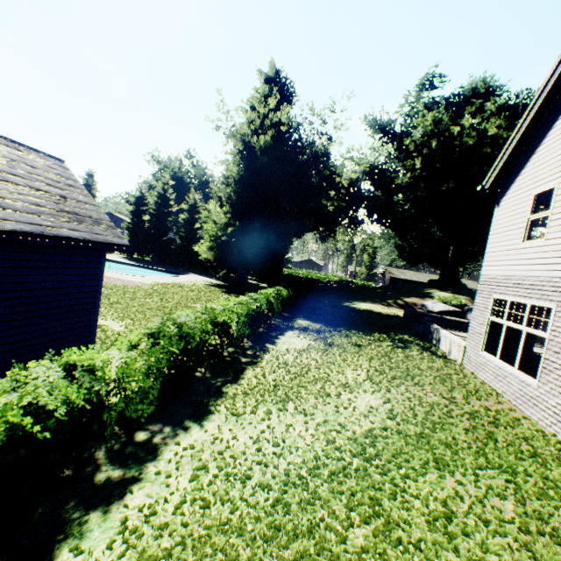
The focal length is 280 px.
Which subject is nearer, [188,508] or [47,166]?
[188,508]

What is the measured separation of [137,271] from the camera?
3747cm

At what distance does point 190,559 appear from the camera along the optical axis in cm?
305

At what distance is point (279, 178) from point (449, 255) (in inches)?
1114

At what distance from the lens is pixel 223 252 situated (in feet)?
99.8

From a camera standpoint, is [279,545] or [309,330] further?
[309,330]

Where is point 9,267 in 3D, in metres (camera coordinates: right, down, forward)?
(-5.65, -0.26, 5.84)

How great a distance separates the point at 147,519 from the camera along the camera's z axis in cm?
352

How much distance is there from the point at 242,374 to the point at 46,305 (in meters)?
5.29

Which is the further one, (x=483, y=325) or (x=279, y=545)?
(x=483, y=325)

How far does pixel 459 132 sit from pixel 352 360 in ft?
140

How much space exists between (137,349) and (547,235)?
10.7 m

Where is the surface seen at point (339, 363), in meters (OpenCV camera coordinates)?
(2.10, 2.94, 9.97)

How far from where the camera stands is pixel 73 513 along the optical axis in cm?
357

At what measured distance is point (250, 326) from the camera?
1285 centimetres

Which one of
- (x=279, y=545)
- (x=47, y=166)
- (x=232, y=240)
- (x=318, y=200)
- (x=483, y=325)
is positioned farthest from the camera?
(x=318, y=200)

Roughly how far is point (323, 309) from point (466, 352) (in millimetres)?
14773

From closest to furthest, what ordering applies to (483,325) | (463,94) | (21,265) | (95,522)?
(95,522) → (21,265) → (483,325) → (463,94)

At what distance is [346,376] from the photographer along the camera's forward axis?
8641 mm

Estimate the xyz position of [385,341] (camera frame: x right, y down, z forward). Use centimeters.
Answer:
(506, 294, 1355)

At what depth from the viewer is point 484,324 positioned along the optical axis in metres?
9.73

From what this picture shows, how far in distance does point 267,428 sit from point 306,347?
21.3 feet

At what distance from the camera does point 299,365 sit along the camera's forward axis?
31.0ft
